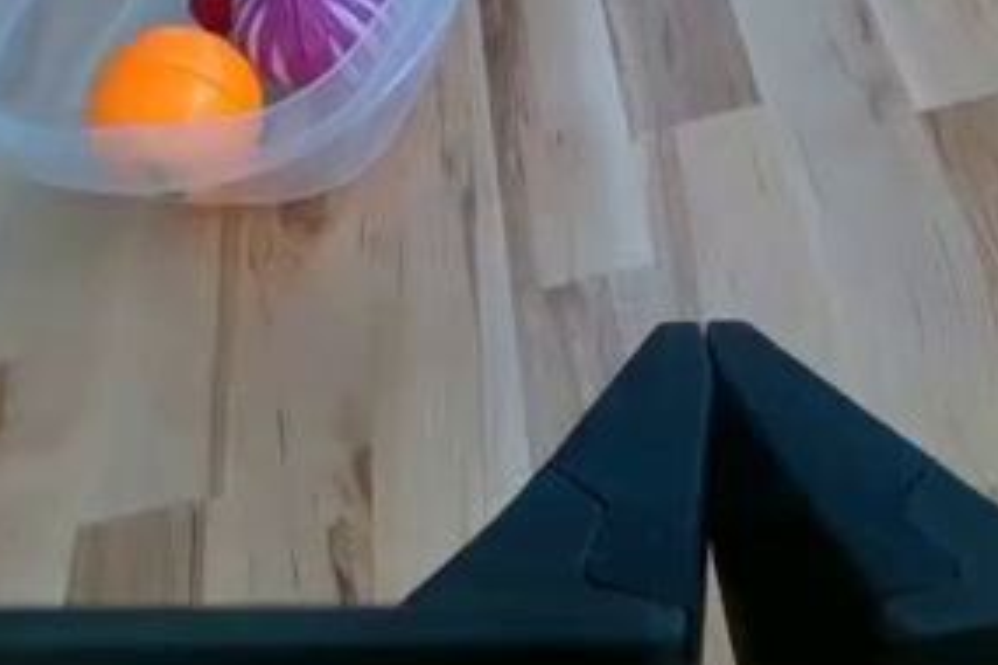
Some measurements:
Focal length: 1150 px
How wide does the orange ball at <176, 82> measure in cm? Answer in JSON. -> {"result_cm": 4.7}
